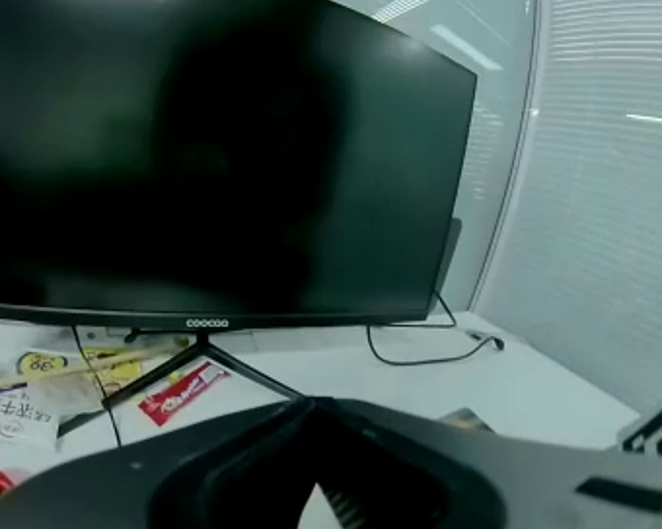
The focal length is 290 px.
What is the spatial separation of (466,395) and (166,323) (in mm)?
451

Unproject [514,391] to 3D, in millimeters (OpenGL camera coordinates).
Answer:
(334, -229, -468)

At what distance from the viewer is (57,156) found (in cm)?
18.2

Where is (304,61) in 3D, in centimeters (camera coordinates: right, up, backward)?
(-2.3, 20.0, -25.2)

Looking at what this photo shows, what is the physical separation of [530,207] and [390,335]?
528 mm

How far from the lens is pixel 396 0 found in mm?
429

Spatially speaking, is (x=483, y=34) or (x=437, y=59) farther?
(x=483, y=34)

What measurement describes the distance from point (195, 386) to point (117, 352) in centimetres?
12.4

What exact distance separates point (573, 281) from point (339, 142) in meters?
0.682

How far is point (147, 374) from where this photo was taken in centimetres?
30.3

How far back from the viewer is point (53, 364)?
258 mm

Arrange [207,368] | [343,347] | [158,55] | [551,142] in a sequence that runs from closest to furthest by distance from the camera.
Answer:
1. [158,55]
2. [207,368]
3. [343,347]
4. [551,142]

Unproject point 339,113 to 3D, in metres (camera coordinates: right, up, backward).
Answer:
(0.011, 0.156, -0.284)

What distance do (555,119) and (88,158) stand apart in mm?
959

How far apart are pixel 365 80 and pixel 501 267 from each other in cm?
70.6

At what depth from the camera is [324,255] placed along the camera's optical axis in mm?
327

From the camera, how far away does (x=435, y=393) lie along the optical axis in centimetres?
43.4

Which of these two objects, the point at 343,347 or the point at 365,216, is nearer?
the point at 365,216

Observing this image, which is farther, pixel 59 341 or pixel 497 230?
pixel 497 230

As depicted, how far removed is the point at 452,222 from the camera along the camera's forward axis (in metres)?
0.619

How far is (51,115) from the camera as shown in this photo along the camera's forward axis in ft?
0.554

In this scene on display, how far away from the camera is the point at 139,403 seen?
278mm

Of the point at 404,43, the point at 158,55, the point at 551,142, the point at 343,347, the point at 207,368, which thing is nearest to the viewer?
the point at 158,55
